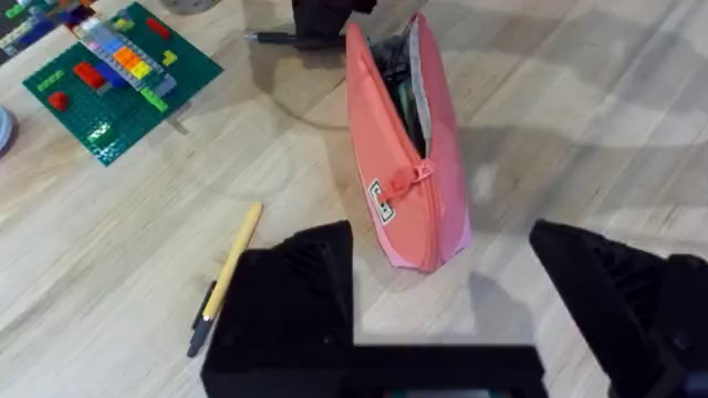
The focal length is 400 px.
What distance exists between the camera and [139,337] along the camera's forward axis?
1.137ft

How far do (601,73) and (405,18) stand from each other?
22.4 centimetres

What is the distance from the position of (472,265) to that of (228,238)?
0.742ft

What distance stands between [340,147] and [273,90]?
104mm

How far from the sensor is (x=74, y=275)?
369 millimetres

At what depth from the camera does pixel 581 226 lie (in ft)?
1.223

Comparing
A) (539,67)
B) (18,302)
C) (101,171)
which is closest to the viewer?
(18,302)

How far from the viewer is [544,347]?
1.096 feet

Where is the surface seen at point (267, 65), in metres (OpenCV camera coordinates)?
(-0.094, -0.155, 0.453)

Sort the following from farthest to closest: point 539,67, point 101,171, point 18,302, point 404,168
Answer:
point 539,67 → point 101,171 → point 18,302 → point 404,168

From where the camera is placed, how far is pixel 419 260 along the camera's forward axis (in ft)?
1.057

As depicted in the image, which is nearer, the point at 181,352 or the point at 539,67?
the point at 181,352

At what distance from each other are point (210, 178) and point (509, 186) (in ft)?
0.963

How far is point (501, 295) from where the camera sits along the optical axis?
0.351 meters

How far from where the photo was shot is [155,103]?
1.219 ft

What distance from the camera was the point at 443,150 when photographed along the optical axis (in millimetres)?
319

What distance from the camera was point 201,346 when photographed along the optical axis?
0.342m

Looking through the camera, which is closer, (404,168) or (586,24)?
(404,168)

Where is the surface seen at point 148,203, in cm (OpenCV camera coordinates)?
(-19.7, 0.1, 39.4)

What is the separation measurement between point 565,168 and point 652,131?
4.05 inches

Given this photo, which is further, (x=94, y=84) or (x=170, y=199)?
(x=94, y=84)

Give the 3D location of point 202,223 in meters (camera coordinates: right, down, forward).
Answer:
(-0.141, 0.020, 0.384)

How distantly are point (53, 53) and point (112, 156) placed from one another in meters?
0.171
